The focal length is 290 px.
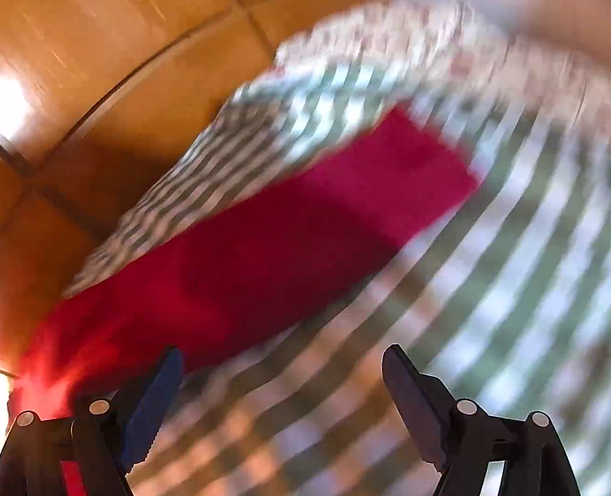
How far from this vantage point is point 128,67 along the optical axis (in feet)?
1.001

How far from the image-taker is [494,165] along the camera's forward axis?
0.177m

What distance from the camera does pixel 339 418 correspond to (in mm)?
126

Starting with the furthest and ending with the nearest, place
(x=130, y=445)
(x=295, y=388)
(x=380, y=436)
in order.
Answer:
(x=295, y=388) > (x=380, y=436) > (x=130, y=445)

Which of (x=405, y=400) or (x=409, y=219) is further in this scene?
(x=409, y=219)

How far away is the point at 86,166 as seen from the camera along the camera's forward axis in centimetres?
33.0

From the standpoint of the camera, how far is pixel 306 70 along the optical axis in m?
0.346

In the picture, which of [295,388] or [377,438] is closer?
[377,438]

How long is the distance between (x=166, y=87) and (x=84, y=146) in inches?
6.03

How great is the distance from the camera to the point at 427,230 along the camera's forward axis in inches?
6.75

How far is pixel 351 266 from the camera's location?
0.567ft

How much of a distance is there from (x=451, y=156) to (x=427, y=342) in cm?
14.2

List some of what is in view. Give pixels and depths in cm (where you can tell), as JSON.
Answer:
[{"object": "floral quilt", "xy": [448, 22]}, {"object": "sheet", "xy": [495, 312], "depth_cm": 12.6}]

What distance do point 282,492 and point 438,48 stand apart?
1.635 ft

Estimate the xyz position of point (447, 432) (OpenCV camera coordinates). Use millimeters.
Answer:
(42, 51, 62)

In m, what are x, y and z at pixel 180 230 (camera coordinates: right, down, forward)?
(-0.120, -0.018, 0.260)

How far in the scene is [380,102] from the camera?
24.9cm

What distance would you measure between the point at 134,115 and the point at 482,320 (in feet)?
1.559
